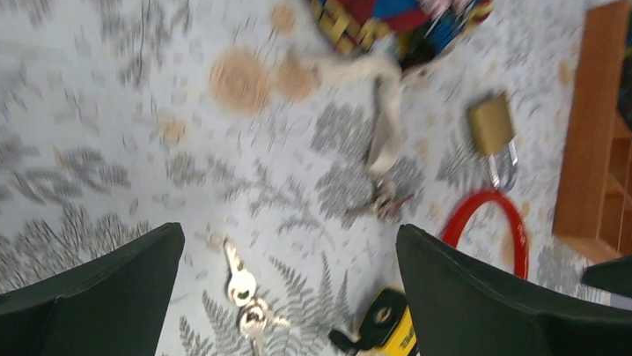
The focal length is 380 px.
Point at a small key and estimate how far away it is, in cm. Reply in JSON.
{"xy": [253, 320], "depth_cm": 23.2}
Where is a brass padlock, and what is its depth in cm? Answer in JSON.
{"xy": [491, 122], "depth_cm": 36.8}
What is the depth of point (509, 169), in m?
0.422
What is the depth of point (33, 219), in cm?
16.7
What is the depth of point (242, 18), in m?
0.226
